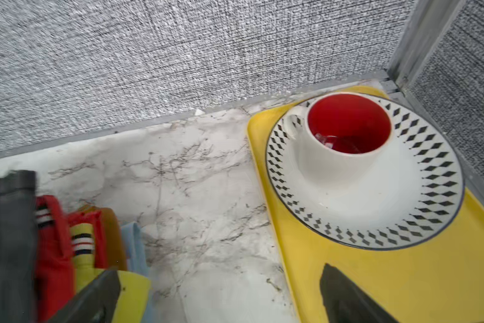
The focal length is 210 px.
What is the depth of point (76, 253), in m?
0.196
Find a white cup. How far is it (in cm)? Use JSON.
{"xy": [347, 135], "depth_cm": 27.5}
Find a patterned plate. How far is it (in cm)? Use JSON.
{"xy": [435, 190], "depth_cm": 23.1}
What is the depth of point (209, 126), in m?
0.393
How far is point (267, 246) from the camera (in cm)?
26.1
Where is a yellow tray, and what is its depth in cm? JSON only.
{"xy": [415, 288], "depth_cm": 21.3}
